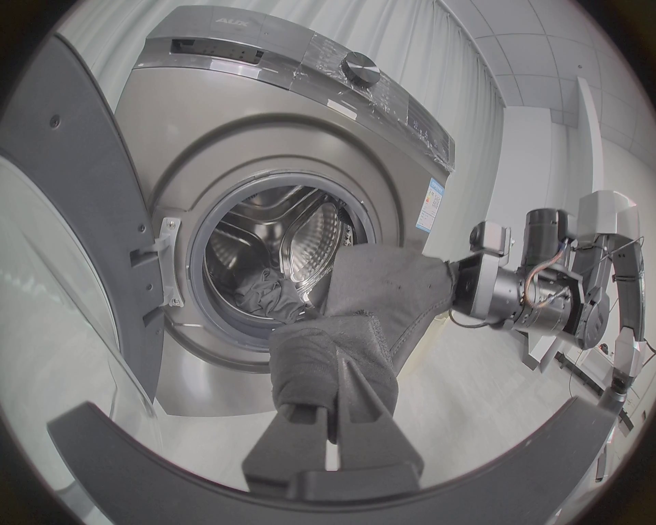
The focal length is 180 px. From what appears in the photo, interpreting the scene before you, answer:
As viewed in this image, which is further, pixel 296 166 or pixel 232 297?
pixel 232 297

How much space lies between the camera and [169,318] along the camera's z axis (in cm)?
21.3

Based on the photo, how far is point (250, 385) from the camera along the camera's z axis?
1.089ft

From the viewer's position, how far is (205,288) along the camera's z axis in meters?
0.230

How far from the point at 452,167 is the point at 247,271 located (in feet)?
1.922

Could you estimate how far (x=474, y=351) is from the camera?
0.953m

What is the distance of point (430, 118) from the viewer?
0.260 meters

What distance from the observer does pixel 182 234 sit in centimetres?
18.5

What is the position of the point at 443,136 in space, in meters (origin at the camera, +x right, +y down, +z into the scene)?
(0.251, -0.268, 0.287)

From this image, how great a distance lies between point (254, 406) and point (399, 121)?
0.707m

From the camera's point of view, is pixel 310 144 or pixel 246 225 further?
pixel 246 225

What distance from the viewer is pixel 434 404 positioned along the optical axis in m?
0.539

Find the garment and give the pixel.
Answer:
(328, 355)

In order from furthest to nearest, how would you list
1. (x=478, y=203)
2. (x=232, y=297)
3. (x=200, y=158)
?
(x=478, y=203)
(x=232, y=297)
(x=200, y=158)

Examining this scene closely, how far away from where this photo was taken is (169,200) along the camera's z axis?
0.164m

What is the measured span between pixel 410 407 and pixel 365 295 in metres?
0.722

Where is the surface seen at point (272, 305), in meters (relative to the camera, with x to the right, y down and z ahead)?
(-0.123, 0.099, 0.387)

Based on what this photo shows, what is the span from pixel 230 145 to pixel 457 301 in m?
0.289
